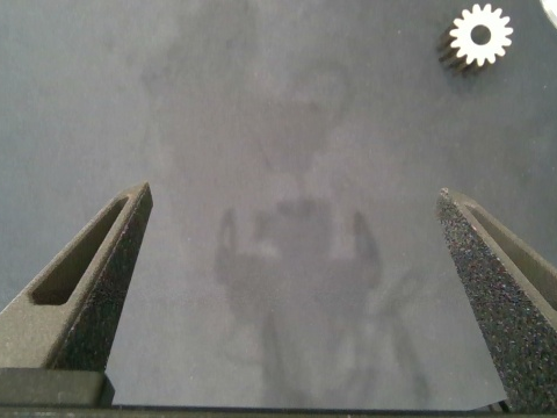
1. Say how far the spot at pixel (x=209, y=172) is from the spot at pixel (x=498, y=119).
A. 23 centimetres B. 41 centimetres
A.
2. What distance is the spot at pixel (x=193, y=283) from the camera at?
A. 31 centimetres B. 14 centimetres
A.
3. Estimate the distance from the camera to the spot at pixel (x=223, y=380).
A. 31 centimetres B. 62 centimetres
A.
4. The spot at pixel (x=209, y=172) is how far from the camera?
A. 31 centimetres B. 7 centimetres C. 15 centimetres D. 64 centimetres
A.
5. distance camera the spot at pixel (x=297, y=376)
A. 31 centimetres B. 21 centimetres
A.
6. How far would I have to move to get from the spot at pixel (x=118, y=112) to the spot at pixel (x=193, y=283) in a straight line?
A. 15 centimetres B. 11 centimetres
A.
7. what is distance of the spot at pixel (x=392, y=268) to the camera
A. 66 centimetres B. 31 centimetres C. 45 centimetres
B.
